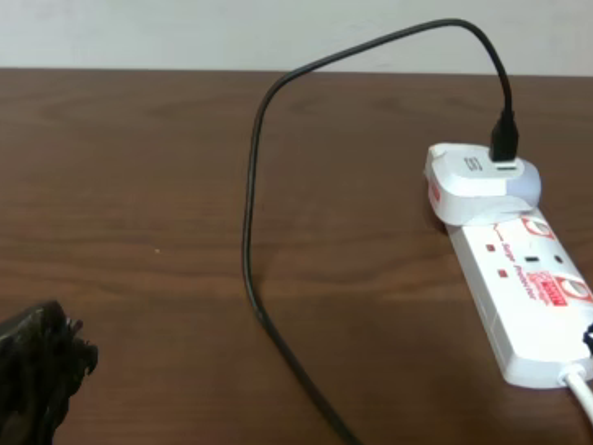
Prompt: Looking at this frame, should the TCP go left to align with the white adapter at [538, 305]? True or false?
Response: false

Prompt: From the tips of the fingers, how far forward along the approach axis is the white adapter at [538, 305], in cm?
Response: 15.5 cm

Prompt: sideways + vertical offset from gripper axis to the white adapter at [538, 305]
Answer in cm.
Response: right 11.5 cm, then down 12.3 cm

